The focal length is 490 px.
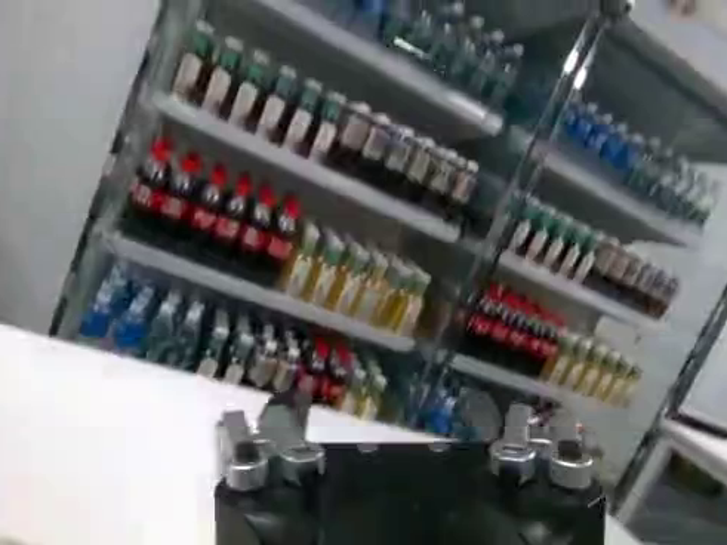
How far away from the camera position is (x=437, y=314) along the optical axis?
4.714ft

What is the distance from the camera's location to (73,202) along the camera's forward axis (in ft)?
5.36

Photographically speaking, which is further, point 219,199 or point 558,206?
point 558,206

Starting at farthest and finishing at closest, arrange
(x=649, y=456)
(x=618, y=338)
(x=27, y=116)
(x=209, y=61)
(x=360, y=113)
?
1. (x=618, y=338)
2. (x=649, y=456)
3. (x=27, y=116)
4. (x=360, y=113)
5. (x=209, y=61)

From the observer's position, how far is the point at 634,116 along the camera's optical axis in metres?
1.71

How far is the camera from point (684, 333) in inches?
90.81

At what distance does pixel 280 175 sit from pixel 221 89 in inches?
16.59

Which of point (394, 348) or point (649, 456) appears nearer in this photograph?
point (394, 348)

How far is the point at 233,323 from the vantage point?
1.43 meters

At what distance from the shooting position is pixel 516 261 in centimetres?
151.2

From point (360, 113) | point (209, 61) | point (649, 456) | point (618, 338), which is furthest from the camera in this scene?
point (618, 338)

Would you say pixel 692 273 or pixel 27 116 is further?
pixel 692 273

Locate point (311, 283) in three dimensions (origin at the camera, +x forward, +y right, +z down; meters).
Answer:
(1.363, -0.144, 0.031)

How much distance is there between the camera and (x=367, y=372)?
1552 millimetres

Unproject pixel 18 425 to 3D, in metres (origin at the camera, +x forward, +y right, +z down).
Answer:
(0.377, -0.270, 0.120)

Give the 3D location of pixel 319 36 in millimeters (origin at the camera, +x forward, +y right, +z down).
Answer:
(1241, -113, -598)

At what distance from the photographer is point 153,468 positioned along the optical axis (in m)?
0.40

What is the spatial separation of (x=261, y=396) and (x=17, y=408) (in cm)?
25.2

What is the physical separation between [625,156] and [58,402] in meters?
1.72

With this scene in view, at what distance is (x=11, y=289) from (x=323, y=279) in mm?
1136

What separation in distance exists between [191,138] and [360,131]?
53.3 cm

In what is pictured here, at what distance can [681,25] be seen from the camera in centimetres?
131.6

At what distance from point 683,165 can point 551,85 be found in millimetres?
730
